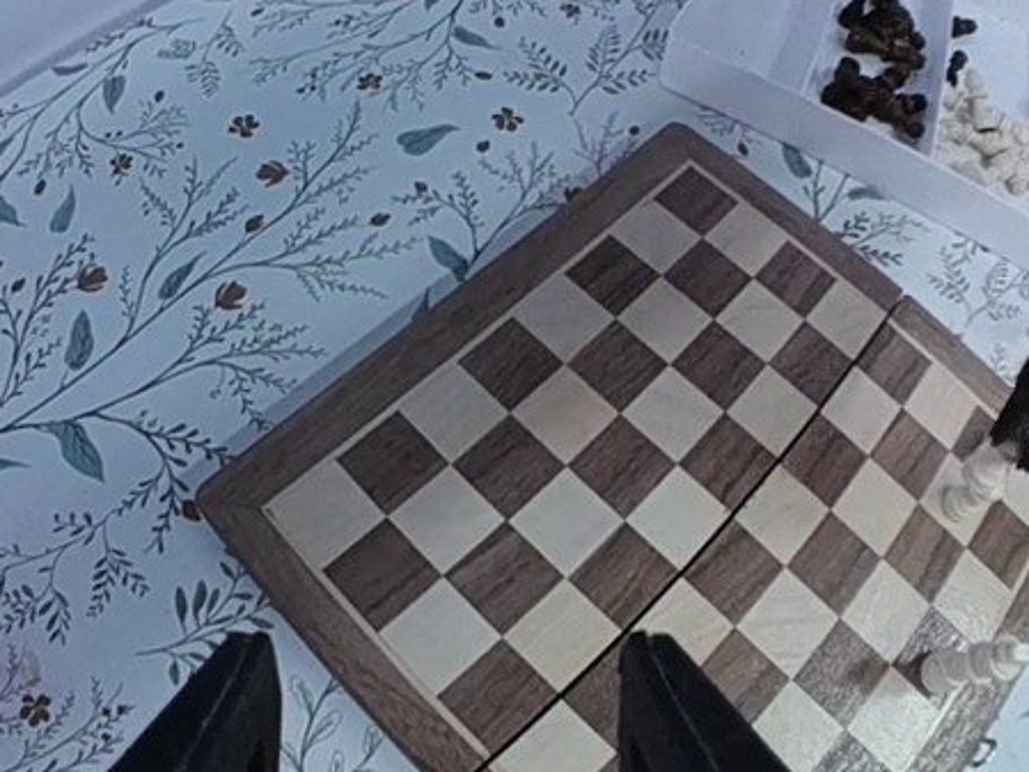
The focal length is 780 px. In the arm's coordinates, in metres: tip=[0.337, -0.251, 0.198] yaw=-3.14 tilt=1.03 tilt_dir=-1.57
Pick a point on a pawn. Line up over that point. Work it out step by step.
Pawn: pixel (986, 663)
Spot straight below the gripper: (444, 711)
Error right in the image: about 0.179 m
Error up in the image: about -0.007 m (measured parallel to the ground, though from here the point appears above the landing spot)
Image right, in the arm's axes = (cos(yaw), sin(yaw)) = (cos(-3.14), sin(-3.14)) = (-1.000, -0.002)
Image up, in the arm's axes = (-sin(yaw), cos(yaw)) = (0.002, -1.000)
Move = error right * image right + error up * image up = 0.179 * (-1.000, -0.002) + (-0.007) * (0.002, -1.000) = (-0.179, 0.007) m
Goal = tip + move = (0.337, -0.251) + (-0.179, 0.007) = (0.158, -0.244) m
Length of the move = sqrt((-0.179)^2 + 0.007^2) = 0.179 m
Lined up before moving (within 0.02 m)? 0.179 >= 0.02, so no
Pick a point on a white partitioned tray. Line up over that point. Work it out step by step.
White partitioned tray: pixel (757, 40)
Spot straight below the gripper: (444, 711)
Error right in the image: about 0.193 m
Error up in the image: about 0.360 m
Image right, in the arm's axes = (cos(yaw), sin(yaw)) = (cos(-3.14), sin(-3.14)) = (-1.000, -0.002)
Image up, in the arm's axes = (-sin(yaw), cos(yaw)) = (0.002, -1.000)
Move = error right * image right + error up * image up = 0.193 * (-1.000, -0.002) + 0.360 * (0.002, -1.000) = (-0.192, -0.360) m
Goal = tip + move = (0.337, -0.251) + (-0.192, -0.360) = (0.145, -0.611) m
Length of the move = sqrt((-0.192)^2 + (-0.360)^2) = 0.408 m
Lined up before moving (within 0.02 m)? 0.408 >= 0.02, so no
